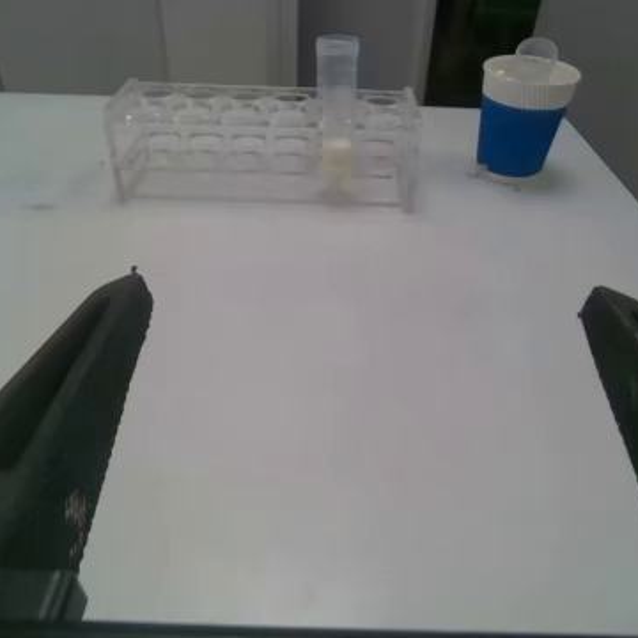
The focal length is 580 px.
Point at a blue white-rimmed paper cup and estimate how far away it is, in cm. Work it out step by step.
Pixel: (525, 105)
Opposite edges: (480, 113), (561, 120)
Span in the image = √((561 − 480)² + (120 − 113)²) = 81 px
Actual span ≈ 6.6 cm
Distance from the camera = focal length × actual span / span in the image = 580 × 6.6 / 81 = 47.3 cm
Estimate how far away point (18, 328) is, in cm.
34.2
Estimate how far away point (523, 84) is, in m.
0.45
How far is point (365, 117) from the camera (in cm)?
44.5
